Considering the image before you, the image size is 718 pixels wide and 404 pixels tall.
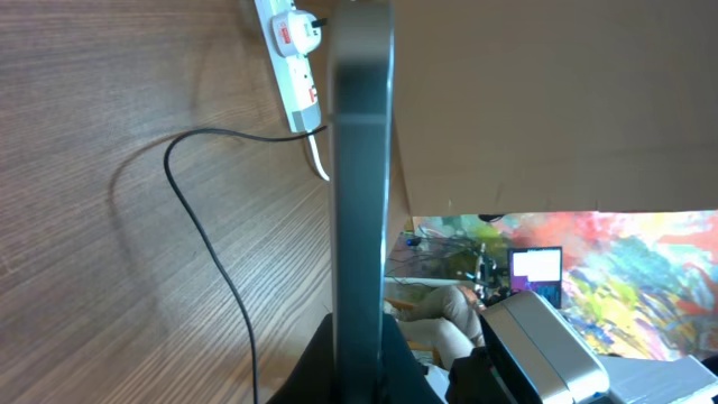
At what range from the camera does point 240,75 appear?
419 millimetres

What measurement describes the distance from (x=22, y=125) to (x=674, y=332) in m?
3.278

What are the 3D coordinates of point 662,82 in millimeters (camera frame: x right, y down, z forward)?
(564, -224, 670)

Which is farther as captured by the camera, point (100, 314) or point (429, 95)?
point (429, 95)

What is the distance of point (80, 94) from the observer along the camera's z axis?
0.882 ft

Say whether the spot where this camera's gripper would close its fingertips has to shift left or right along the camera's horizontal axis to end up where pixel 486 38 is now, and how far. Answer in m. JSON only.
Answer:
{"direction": "right", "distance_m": 0.255}

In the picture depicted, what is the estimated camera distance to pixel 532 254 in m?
2.263

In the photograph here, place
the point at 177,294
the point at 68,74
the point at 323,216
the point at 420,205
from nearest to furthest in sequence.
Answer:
the point at 68,74 → the point at 177,294 → the point at 323,216 → the point at 420,205

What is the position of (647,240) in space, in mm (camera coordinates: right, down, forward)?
(1751, 230, 2187)

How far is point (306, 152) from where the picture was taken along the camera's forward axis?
0.543 meters

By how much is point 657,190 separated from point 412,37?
2.016ft

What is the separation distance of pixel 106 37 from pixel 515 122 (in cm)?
74.0

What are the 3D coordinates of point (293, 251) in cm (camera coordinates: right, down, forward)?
(-9.2, 6.8, 50.7)

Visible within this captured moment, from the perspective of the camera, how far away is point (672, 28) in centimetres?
62.9

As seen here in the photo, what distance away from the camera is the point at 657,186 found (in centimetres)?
76.0

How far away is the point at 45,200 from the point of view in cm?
24.9

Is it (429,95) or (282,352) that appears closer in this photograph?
(282,352)

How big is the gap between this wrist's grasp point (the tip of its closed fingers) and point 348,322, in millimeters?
34

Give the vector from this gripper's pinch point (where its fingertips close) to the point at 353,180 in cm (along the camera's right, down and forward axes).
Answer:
(0.0, -3.7, -4.0)

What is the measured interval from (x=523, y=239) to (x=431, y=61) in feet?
6.442

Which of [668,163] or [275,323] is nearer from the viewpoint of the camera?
[275,323]

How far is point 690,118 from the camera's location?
68.3cm

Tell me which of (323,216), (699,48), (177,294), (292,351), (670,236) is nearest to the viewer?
(177,294)

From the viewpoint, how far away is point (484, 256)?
243.3 cm

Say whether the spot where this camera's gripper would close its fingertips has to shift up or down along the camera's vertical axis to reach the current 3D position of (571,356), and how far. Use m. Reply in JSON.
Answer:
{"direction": "down", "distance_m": 0.018}

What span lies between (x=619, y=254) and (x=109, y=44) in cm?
273.8

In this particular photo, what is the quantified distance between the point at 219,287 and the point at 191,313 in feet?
0.132
